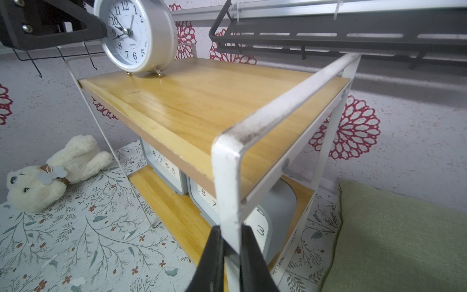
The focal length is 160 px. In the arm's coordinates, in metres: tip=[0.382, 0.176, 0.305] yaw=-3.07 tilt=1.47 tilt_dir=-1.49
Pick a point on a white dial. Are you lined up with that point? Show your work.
White dial: at (140, 41)
Where the gripper would land if it went straight down: (232, 236)
Offset right in the image ≈ -0.111 m
Offset up in the image ≈ 0.175 m
Image right, in the arm's axes = (cos(yaw), sin(yaw)) = (cos(-3.07), sin(-3.07)) = (-0.997, -0.072)
Image up, in the arm's axes = (-sin(yaw), cos(yaw)) = (0.072, -0.997)
Move = offset right × image right + offset up × image up = -0.111 × (-0.997, -0.072) + 0.175 × (0.072, -0.997) = (0.123, -0.166) m
Goal = tip + move = (0.382, 0.176) + (0.123, -0.166) = (0.505, 0.010) m
Length of the move = √(0.123² + (-0.166)²) = 0.207 m
Lined up (within 0.02 m)? 0.207 ≥ 0.02, so no
